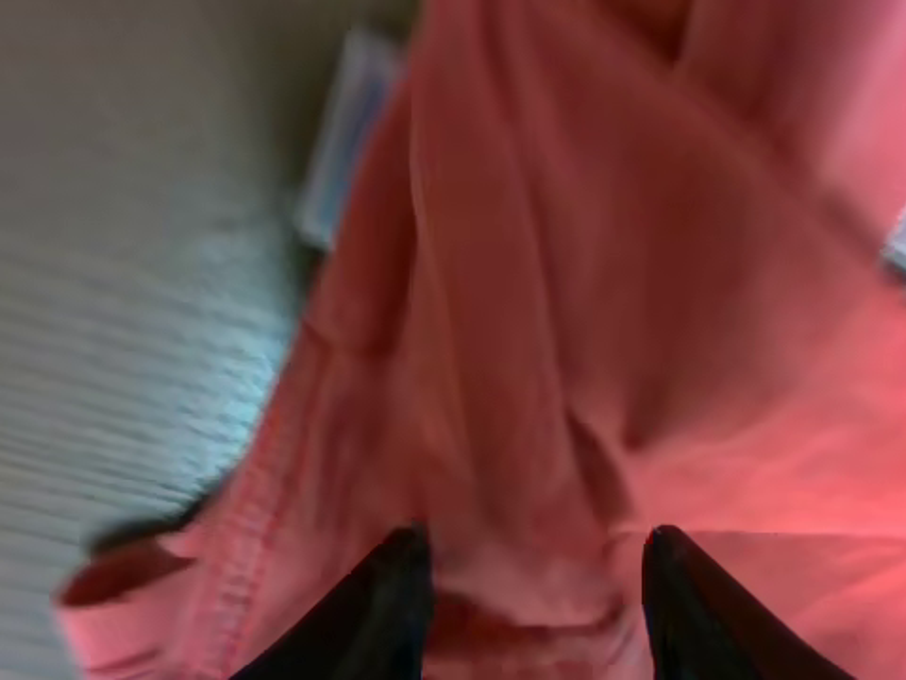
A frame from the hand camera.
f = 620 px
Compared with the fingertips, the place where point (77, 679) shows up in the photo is lower.
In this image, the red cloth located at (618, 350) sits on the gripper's right.
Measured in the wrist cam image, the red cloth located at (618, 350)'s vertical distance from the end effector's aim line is 1.7 cm up.
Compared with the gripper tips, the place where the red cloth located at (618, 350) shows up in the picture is higher.
